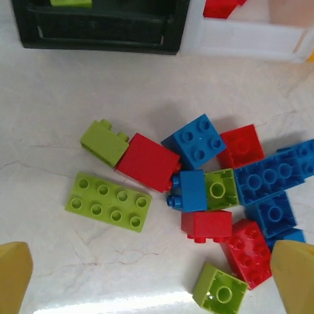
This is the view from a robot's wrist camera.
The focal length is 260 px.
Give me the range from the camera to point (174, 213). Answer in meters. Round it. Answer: 0.22
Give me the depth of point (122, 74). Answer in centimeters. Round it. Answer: 23
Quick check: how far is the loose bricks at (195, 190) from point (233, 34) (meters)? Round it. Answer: 0.13
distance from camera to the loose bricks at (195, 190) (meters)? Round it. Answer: 0.20
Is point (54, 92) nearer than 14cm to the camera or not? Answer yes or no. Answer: No
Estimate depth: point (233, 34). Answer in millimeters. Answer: 207
